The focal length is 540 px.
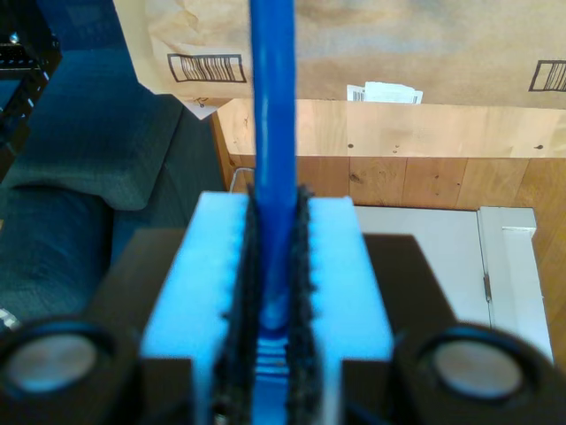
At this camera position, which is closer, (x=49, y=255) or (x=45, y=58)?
(x=45, y=58)

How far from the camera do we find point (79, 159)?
1.15 meters

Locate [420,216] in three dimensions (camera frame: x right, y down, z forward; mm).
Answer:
(503, 22, 2069)

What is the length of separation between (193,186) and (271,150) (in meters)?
1.49

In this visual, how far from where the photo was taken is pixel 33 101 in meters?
0.59

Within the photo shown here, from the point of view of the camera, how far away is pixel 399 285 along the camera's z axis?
83 mm

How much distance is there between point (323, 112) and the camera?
69.7 cm

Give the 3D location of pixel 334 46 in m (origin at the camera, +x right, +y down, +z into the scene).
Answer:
(0.043, -0.155, 0.511)

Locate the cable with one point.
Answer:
[273,105]

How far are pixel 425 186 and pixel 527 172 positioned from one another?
1.127ft

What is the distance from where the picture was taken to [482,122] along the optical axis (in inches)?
26.85

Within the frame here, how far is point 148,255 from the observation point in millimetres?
88

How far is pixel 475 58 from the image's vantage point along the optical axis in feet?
1.65

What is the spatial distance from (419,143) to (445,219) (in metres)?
1.40

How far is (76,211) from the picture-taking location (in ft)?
3.78

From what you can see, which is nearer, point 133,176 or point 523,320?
point 133,176

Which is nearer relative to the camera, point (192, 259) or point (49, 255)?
point (192, 259)

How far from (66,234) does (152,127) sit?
0.31 meters
